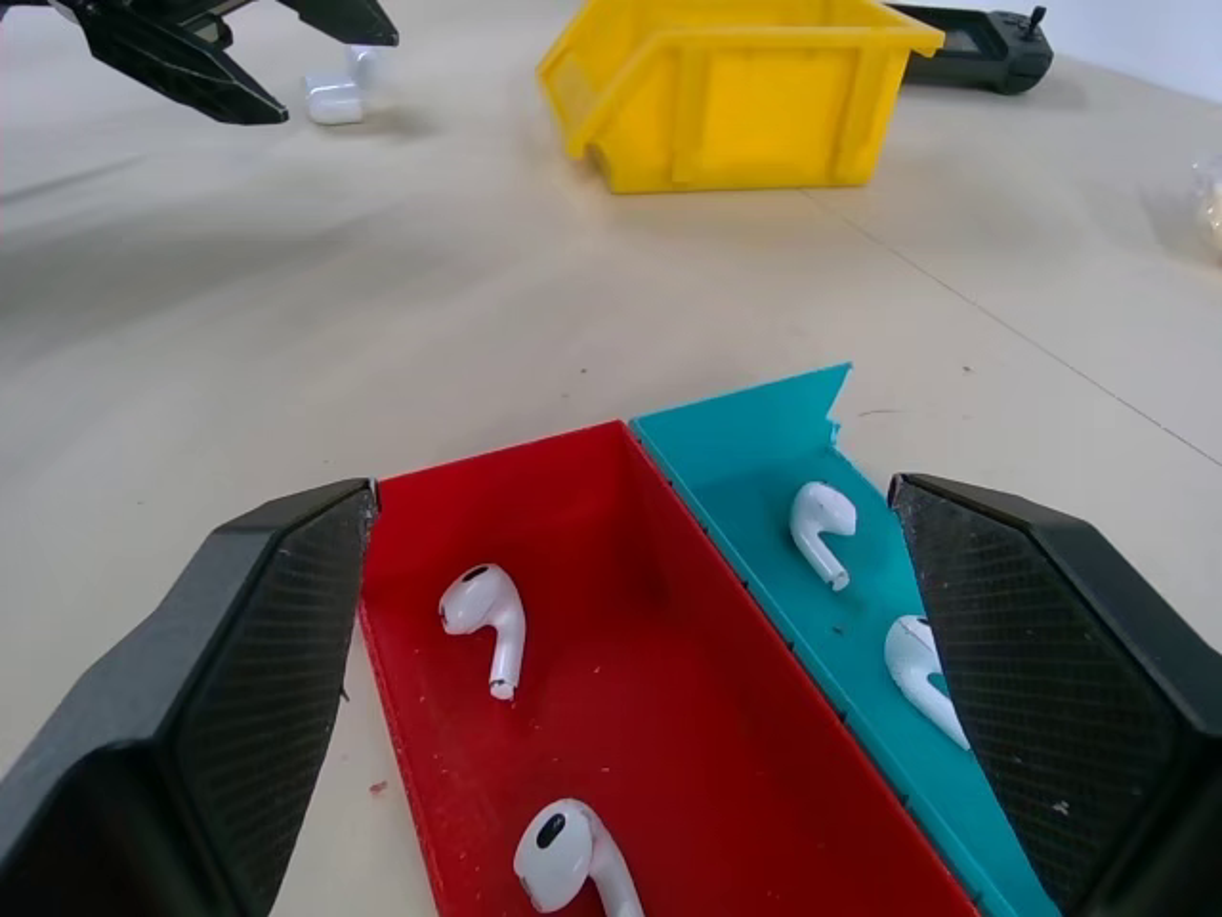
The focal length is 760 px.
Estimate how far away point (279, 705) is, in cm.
7.0
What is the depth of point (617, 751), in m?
0.169
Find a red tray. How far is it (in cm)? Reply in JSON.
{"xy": [663, 707], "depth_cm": 17.8}
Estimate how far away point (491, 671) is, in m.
0.176
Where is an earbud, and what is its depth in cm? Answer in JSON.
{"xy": [482, 600], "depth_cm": 18.1}
